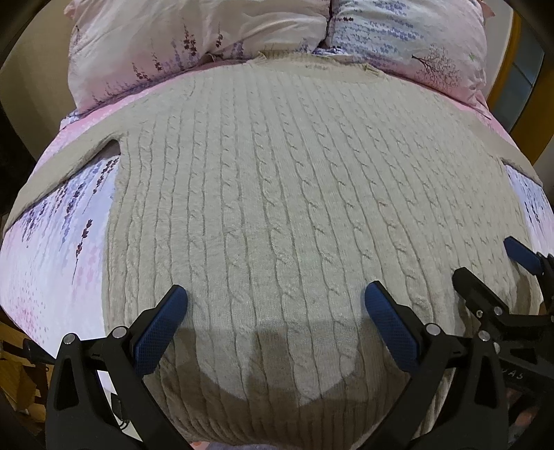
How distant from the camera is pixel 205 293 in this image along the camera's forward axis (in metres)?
0.106

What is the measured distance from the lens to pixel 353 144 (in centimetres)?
16.3

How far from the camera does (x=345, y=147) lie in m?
0.160

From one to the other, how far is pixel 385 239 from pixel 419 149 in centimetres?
12.2

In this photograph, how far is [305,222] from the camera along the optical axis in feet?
0.415

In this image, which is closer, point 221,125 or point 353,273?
point 353,273

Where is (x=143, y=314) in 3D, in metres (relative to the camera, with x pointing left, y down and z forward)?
(0.057, 0.038, 0.073)

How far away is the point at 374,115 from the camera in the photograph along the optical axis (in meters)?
0.191

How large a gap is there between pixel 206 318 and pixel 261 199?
0.078m

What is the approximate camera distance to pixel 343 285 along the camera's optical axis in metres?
0.108

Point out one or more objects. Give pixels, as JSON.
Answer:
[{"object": "beige cable-knit sweater", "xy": [284, 194]}]

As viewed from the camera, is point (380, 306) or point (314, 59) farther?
point (314, 59)

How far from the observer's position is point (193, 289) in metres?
0.107

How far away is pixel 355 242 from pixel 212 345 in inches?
3.87

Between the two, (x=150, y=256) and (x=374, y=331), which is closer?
(x=374, y=331)

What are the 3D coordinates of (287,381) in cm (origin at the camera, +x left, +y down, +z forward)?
(-0.5, 7.6, 8.4)

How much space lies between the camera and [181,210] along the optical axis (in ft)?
0.432

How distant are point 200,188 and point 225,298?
77 mm
